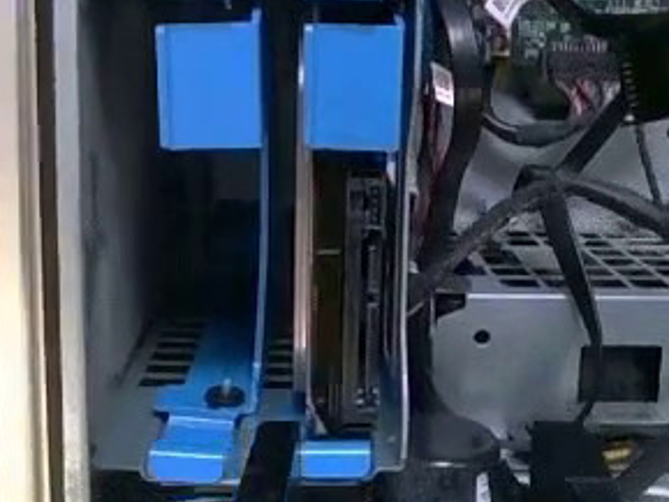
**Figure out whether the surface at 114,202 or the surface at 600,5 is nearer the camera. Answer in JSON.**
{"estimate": "surface at 114,202"}

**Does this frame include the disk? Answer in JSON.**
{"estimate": true}

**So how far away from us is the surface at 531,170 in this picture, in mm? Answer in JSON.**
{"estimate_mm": 279}

